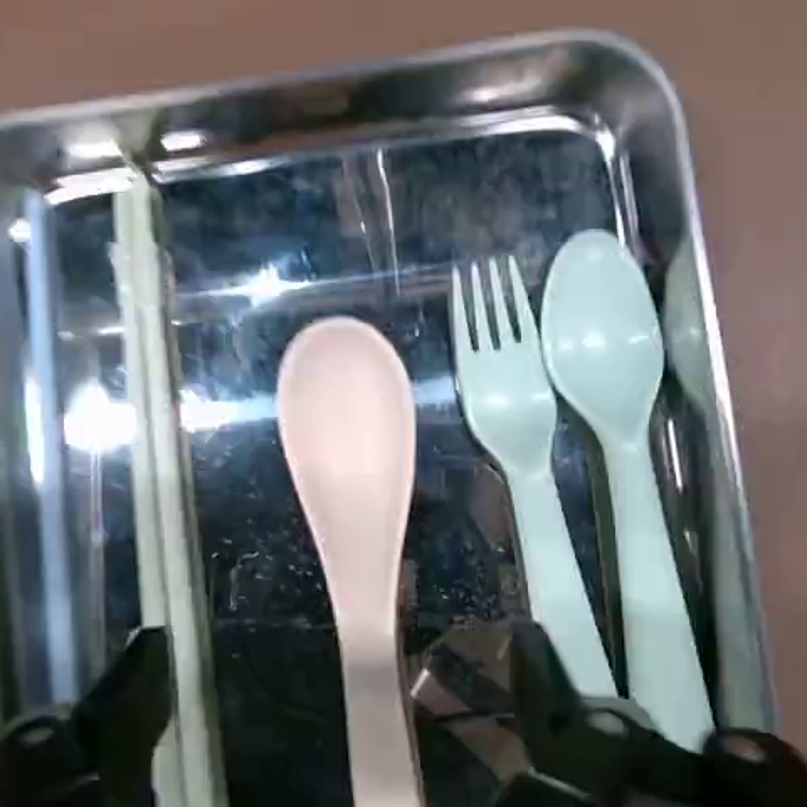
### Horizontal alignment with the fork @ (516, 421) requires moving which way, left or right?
Right.

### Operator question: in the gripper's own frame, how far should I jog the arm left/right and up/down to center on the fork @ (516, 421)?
Right: 1.8 inches, up: 1.9 inches.

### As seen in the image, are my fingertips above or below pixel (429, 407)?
Below.

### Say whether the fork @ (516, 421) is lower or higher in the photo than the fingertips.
Higher.

